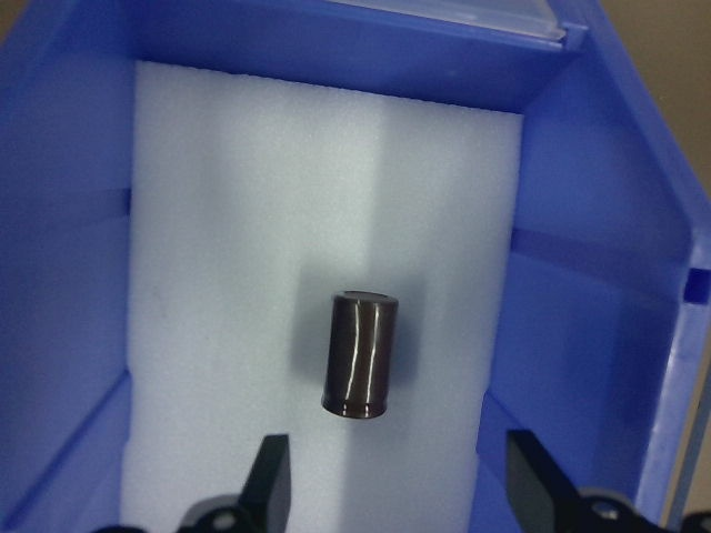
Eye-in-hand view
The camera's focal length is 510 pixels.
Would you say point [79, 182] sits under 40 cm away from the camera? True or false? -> True.
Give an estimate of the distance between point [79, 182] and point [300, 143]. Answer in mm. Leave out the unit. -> 91
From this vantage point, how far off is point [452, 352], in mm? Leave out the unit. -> 252
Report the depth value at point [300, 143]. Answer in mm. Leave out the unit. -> 228
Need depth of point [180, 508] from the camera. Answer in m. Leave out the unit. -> 0.247
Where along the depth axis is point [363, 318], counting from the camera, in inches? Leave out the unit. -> 8.6
